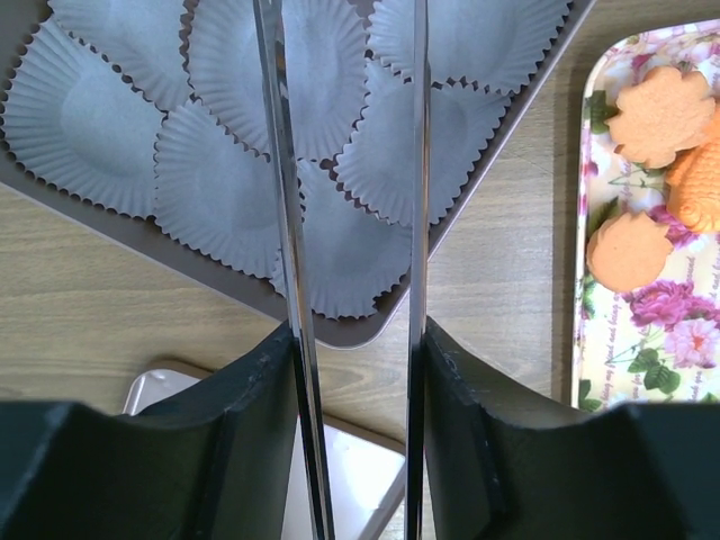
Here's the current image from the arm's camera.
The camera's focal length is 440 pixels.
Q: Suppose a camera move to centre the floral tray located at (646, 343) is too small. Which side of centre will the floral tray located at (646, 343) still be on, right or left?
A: right
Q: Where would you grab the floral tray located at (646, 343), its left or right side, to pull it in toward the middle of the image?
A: left
